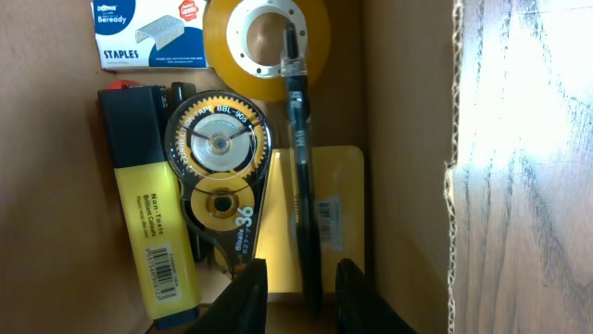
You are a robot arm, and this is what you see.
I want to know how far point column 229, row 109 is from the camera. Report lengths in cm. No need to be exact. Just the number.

13

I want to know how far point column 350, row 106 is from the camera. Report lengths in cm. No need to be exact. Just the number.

15

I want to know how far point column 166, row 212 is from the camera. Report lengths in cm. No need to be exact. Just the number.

14

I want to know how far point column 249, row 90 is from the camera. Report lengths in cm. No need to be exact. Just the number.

14

